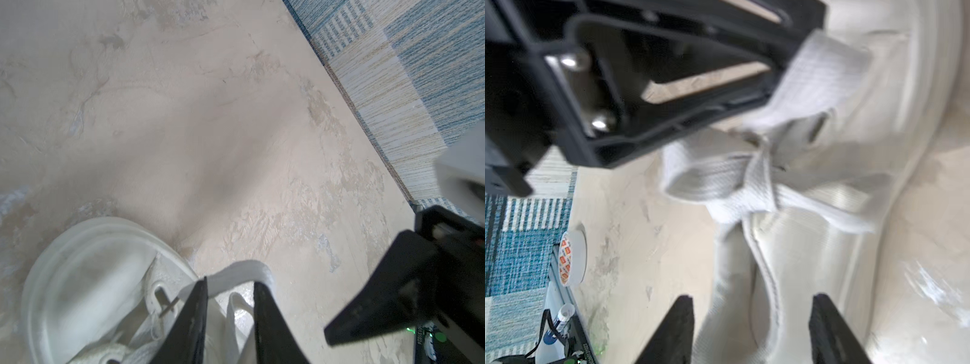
How far is it, along the gripper's heading, from the fingertips to the bow at 762,172? -> 6 cm.
Horizontal and vertical move so the jaws point at the bow at 762,172? -> 1 cm right, 1 cm up.
